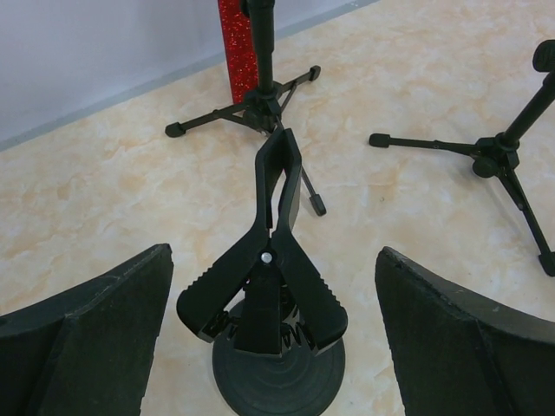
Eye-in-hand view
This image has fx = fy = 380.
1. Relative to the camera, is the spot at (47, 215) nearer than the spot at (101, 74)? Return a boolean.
true
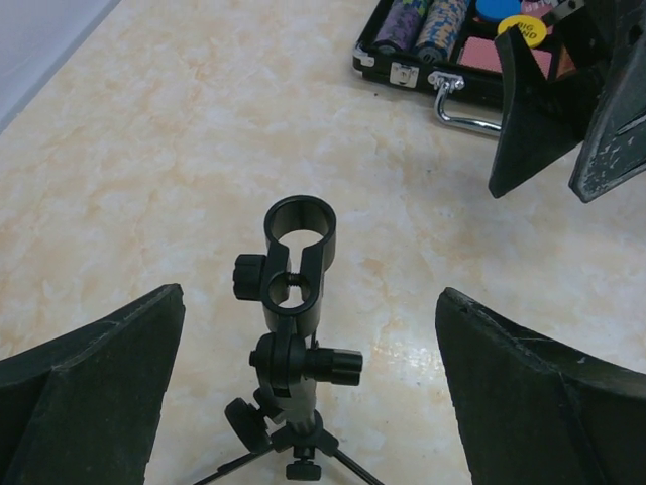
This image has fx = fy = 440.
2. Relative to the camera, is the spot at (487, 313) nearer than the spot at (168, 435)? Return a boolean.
true
